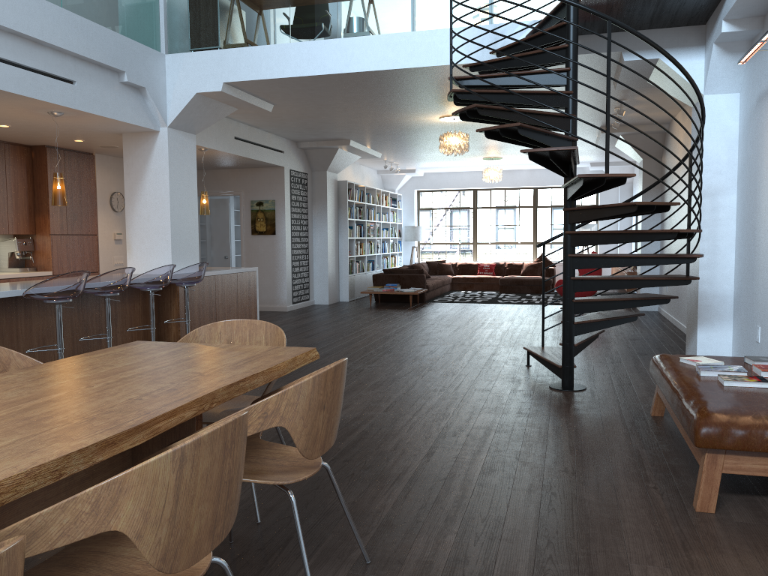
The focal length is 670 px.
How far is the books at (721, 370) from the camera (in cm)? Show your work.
Opposite edges: (696, 371), (746, 370)
Physical span ~ 28.9 cm
Apparent span = sqrt((746 - 696)**2 + (371 - 370)**2) = 50 px
Distance = focal length * physical span / apparent span = 670 * 28.9 / 50 = 387.3 cm
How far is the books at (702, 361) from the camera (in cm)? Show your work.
Opposite edges: (680, 361), (721, 361)
Physical span ~ 25.8 cm
Apparent span = 721 - 680 = 41 px
Distance = focal length * physical span / apparent span = 670 * 25.8 / 41 = 421.6 cm
